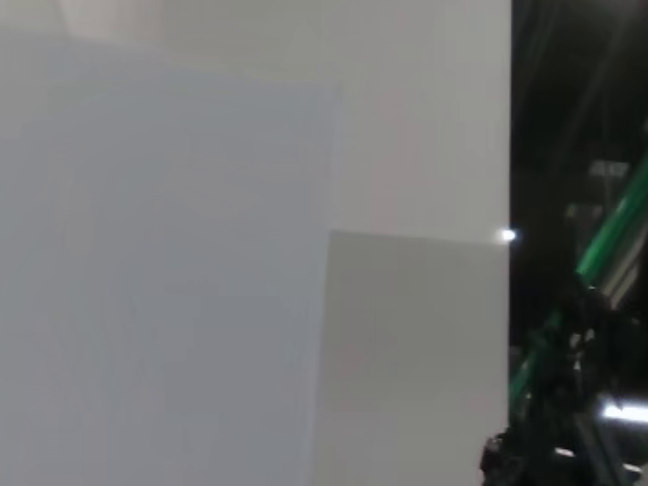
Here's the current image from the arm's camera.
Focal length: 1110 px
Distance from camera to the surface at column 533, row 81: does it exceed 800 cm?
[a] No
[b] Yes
[a] No
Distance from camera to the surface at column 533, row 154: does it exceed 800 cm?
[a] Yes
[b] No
[b] No
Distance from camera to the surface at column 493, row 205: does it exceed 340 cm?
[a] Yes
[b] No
[b] No
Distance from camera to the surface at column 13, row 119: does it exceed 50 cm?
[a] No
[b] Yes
[b] Yes
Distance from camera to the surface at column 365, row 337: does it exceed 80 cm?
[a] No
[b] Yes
[b] Yes
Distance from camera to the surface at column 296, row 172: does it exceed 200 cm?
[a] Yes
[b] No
[b] No
